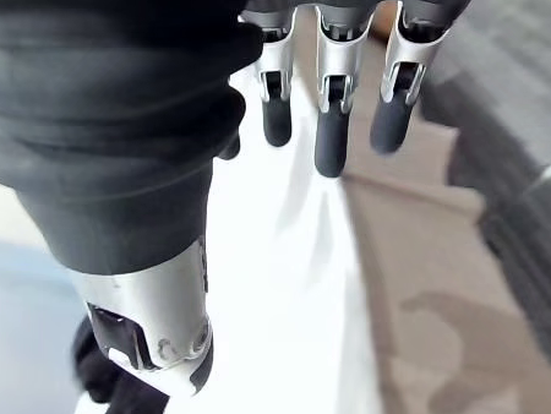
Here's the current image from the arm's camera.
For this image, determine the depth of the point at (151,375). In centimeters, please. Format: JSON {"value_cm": 8.3}
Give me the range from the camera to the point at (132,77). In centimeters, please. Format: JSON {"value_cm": 4.9}
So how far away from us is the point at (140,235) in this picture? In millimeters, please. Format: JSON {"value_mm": 66}
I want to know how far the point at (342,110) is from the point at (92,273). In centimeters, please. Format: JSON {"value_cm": 12.3}
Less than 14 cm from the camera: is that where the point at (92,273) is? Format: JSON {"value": true}
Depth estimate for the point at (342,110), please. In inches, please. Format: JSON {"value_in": 6.3}
